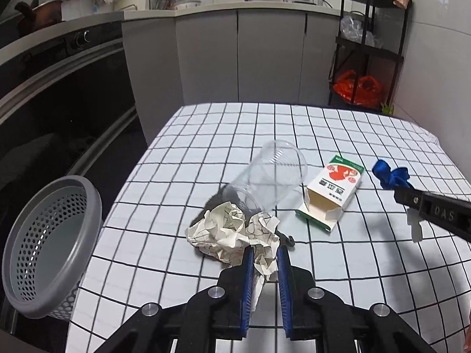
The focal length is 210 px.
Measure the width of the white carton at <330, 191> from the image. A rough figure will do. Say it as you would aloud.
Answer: fifty-four millimetres
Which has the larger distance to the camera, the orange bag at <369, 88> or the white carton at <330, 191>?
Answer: the orange bag
